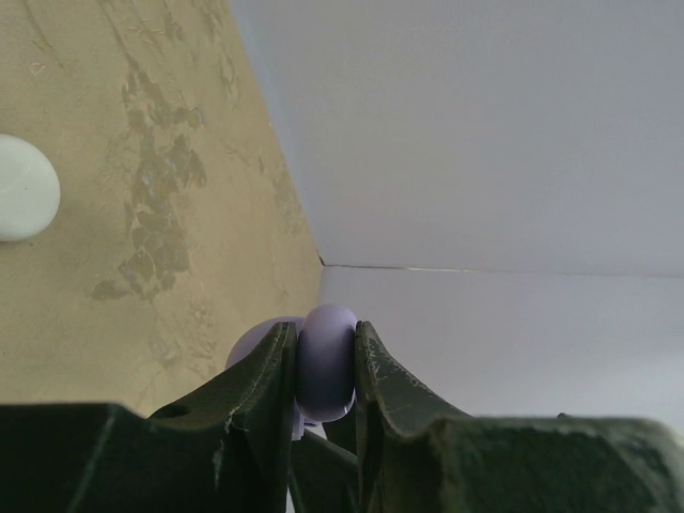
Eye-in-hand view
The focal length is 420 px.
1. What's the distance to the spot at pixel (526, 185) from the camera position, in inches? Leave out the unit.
26.9
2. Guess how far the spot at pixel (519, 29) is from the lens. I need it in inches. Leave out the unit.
18.2
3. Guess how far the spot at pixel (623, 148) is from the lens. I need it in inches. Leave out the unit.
23.5
